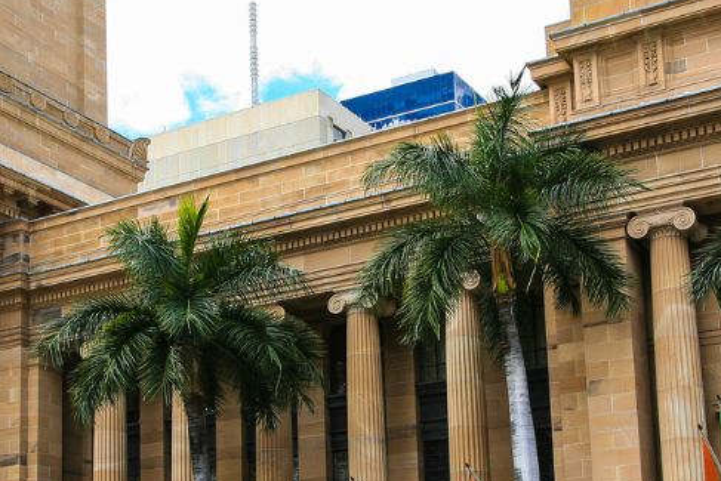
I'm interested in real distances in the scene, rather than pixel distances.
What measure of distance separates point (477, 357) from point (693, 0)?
982 cm

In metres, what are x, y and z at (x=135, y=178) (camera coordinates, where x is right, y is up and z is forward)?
(-8.04, 2.22, 55.34)

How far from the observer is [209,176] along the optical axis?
1723 inches

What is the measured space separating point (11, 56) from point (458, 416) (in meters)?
21.7

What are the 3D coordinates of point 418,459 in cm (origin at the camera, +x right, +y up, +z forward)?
(146, -559, 4018)

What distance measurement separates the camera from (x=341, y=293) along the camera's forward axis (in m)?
39.9

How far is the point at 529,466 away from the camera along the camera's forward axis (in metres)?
31.6

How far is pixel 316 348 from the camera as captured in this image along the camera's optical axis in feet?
122

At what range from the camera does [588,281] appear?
109 ft

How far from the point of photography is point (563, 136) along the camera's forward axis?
35.3 metres

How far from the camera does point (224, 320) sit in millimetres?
34331

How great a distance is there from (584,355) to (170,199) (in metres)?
13.7

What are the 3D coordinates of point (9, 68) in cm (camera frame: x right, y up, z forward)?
(-1151, 563, 5047)

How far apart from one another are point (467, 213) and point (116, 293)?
44.8 feet

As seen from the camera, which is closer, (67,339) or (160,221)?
(67,339)

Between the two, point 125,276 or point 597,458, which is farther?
point 125,276

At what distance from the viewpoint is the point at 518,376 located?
1272 inches

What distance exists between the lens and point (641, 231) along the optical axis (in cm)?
3485

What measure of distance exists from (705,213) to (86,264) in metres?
17.4

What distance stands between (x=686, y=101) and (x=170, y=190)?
15.7 meters

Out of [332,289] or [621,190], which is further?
[332,289]
